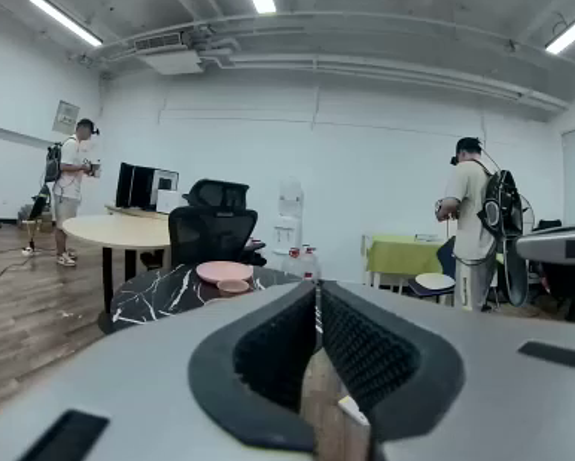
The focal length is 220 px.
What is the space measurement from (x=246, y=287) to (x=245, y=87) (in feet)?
9.87

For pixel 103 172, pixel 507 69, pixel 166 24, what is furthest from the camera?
pixel 103 172

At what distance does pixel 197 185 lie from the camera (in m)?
1.09

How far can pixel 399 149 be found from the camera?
8.249ft

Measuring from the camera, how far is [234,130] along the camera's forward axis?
2.90 meters

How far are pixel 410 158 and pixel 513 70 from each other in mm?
2163

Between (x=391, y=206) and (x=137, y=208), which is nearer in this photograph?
(x=137, y=208)

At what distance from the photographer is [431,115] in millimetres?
2373

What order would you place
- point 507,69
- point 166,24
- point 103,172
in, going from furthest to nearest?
point 103,172 > point 166,24 > point 507,69

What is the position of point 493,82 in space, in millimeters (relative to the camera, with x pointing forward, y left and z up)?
(1639, -2484, 1637)

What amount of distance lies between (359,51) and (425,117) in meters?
1.26

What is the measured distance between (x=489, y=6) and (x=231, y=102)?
3796mm

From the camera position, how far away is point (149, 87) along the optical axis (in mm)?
3132

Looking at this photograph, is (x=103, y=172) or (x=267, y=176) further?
(x=103, y=172)

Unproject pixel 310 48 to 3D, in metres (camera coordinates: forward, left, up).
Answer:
(2.262, -0.253, 2.312)

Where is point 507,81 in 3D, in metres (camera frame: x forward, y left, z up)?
(1.773, -3.038, 1.880)

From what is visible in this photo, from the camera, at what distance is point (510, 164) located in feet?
7.34

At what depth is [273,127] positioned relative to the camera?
278.5 cm

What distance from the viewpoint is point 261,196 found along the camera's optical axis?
2906 mm

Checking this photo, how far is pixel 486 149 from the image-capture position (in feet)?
7.50

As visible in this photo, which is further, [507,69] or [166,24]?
[166,24]

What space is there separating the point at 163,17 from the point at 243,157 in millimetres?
2457

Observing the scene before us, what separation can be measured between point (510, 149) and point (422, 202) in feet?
5.61
